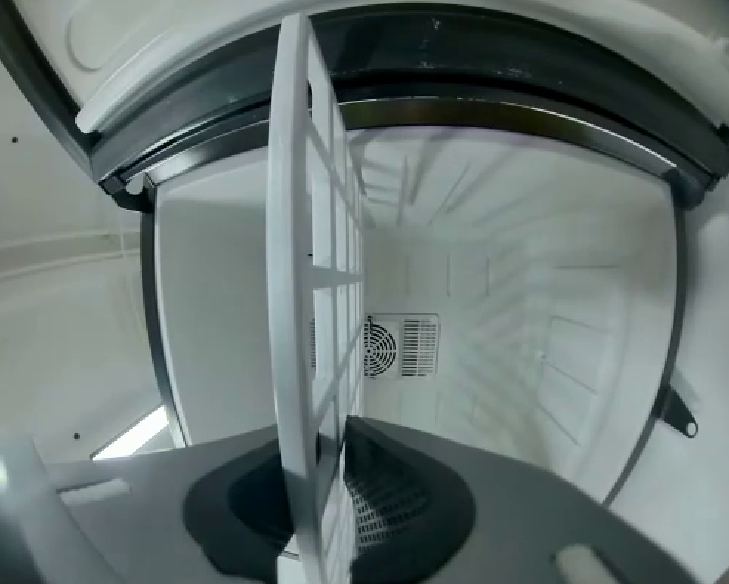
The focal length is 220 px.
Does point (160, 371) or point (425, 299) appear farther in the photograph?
point (425, 299)

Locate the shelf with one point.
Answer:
[311,308]

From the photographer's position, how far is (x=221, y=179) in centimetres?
13.4

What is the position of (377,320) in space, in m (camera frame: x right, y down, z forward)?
(0.019, 0.040, 0.320)

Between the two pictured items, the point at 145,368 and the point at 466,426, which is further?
the point at 145,368

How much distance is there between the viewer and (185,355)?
155 mm

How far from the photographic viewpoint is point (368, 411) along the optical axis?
331mm

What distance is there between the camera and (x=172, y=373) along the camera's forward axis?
0.462 feet

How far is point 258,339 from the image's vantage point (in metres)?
0.26

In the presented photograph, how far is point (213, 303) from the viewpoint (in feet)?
0.63

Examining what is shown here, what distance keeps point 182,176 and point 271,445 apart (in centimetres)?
18.3

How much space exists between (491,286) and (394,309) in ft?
0.47

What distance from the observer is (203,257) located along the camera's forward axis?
0.588 ft

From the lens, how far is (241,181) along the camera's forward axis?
14.3 cm

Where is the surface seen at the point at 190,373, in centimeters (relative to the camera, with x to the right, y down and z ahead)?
(-15.6, 7.1, 15.7)

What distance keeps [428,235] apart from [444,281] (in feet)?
0.22

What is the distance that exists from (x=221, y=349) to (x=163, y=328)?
7.0 cm
